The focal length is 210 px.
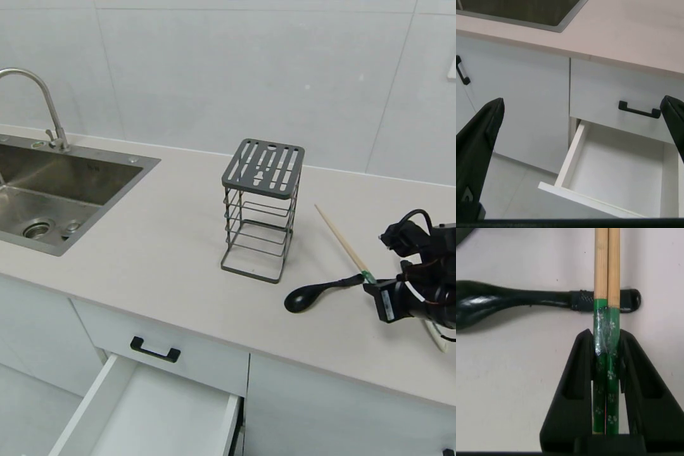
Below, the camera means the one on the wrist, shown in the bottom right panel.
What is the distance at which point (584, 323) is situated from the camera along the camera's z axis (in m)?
0.171

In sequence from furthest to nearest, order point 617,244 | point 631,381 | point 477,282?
point 477,282 > point 617,244 > point 631,381

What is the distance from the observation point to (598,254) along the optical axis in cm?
10.7

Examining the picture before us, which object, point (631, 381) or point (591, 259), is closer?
point (631, 381)

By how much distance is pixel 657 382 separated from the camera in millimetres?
82

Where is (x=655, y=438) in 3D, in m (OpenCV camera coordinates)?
(0.026, 0.030, 0.060)

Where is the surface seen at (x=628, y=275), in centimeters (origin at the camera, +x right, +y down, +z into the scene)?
(5.2, -5.9, 17.6)

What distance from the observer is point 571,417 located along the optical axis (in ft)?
0.228

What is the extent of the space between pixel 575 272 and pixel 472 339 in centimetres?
10.2

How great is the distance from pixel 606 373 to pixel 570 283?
100mm

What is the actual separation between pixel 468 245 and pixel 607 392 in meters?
0.177

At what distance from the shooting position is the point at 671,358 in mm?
162

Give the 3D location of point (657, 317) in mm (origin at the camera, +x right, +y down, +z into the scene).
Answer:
(74, -21, 168)

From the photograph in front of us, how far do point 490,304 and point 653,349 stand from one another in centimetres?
13.1

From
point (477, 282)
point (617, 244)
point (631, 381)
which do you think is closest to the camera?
point (631, 381)

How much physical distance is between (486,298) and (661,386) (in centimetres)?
13.0

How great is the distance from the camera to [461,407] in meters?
0.166

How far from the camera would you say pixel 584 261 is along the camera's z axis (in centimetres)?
18.1

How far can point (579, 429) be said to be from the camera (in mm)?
65

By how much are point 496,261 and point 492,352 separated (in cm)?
8.0

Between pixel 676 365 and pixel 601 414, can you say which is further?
pixel 676 365

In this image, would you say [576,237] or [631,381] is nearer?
[631,381]

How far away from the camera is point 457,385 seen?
0.169 metres
